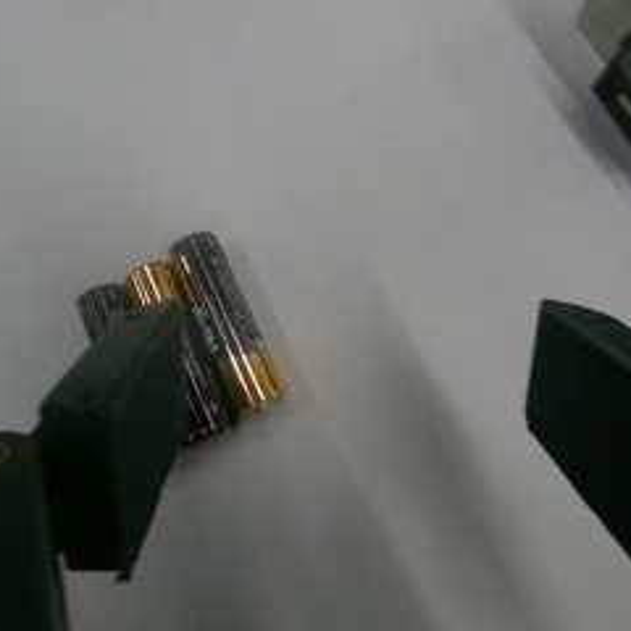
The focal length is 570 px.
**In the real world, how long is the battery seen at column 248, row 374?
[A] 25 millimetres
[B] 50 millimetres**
B

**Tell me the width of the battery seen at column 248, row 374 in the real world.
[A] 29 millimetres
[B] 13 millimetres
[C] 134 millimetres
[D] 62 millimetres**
B

